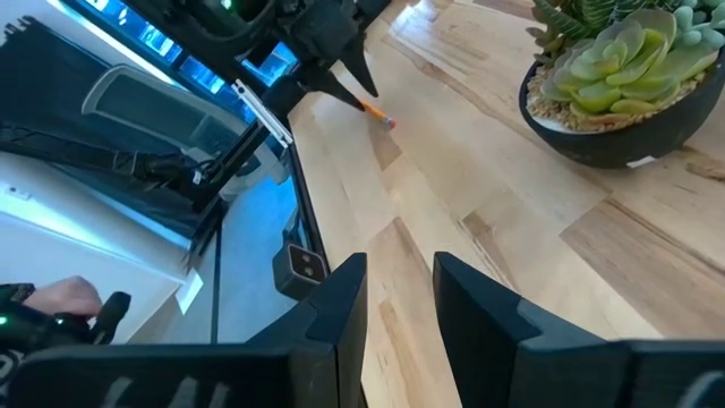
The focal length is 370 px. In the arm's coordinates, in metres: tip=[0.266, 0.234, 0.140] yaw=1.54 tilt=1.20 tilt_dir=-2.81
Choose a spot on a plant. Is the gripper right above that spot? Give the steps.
Plant: at (623, 71)
Spot straight below the gripper: (584, 374)
Offset right in the image ≈ 0.085 m
Offset up in the image ≈ 0.110 m
Image right, in the arm's axes = (cos(yaw), sin(yaw)) = (cos(1.54), sin(1.54)) = (0.031, 1.000)
Image up, in the arm's axes = (-sin(yaw), cos(yaw)) = (-1.000, 0.031)
Move = offset right · image right + offset up · image up = 0.085 · (0.031, 1.000) + 0.110 · (-1.000, 0.031) = (-0.107, 0.088) m
New position = tip + move = (0.266, 0.234) + (-0.107, 0.088) = (0.159, 0.322) m
Length of the move = √((-0.107)² + 0.088²) = 0.139 m
Lined up (within 0.02 m)? 0.139 ≥ 0.02, so no
